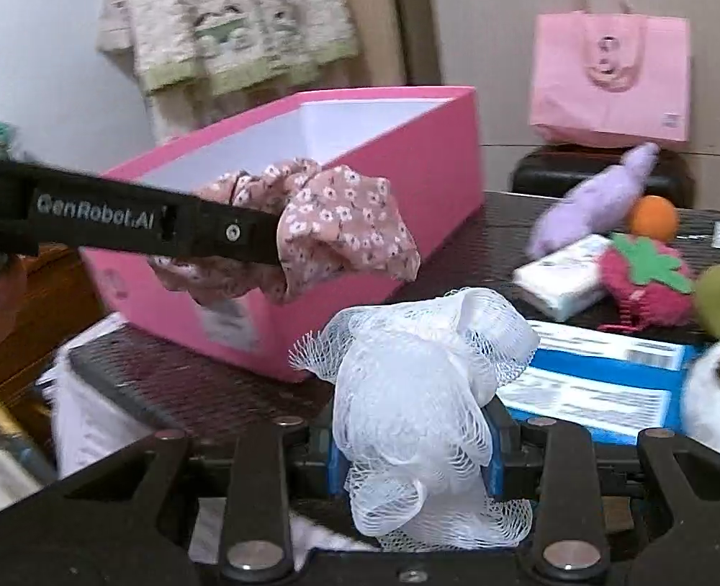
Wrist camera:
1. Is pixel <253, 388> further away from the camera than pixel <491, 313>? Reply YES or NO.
YES.
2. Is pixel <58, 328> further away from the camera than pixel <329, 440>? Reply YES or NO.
YES.
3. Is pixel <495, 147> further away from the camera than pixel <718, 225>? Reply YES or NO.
YES.
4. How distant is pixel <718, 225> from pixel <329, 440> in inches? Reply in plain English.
As the crow flies, pixel <329, 440> to pixel <718, 225> is 15.7 inches.
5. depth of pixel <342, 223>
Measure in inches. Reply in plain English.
The picture puts pixel <342, 223> at a depth of 7.5 inches.
